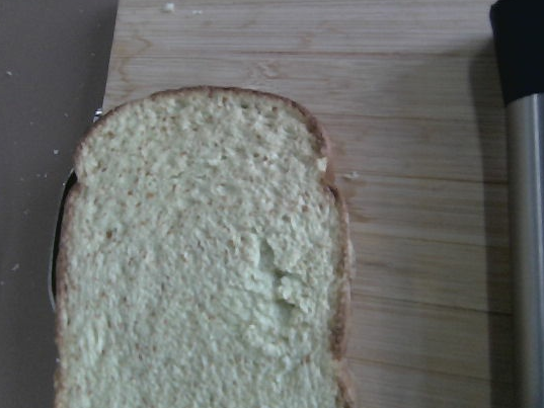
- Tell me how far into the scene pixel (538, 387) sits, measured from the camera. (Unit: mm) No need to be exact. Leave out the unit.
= 143
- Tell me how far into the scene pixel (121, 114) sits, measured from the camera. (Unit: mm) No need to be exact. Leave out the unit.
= 184
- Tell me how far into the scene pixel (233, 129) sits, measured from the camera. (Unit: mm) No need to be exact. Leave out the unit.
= 173
